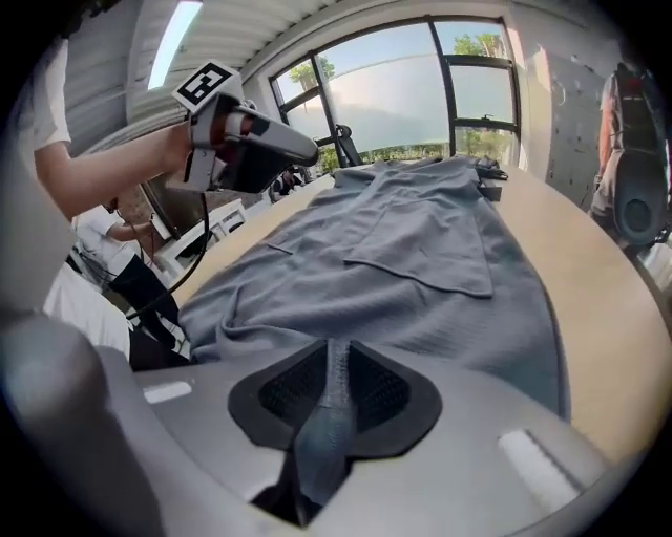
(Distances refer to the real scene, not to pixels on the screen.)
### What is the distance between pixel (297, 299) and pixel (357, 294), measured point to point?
It comes to 5.9 cm.

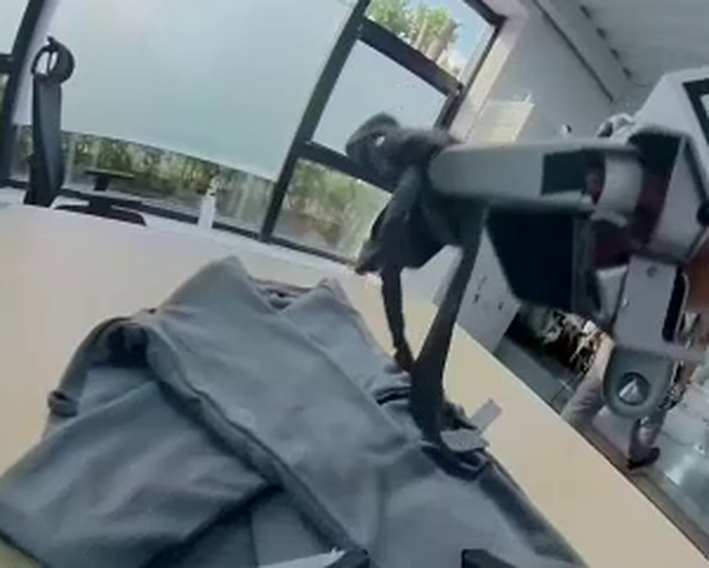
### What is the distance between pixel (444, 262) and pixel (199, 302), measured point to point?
It comes to 189.6 cm.

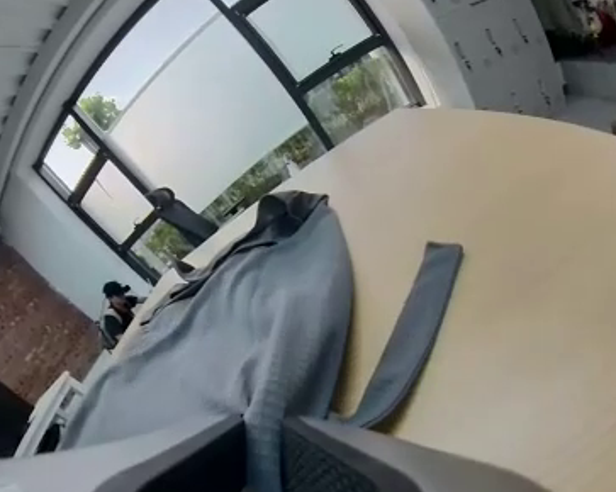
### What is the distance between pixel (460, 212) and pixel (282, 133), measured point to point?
It comes to 223.4 cm.

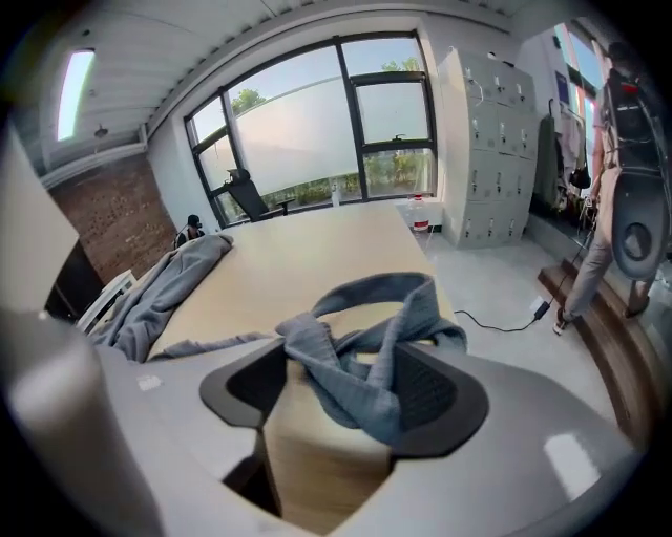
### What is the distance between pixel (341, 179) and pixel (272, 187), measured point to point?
It comes to 99.6 cm.

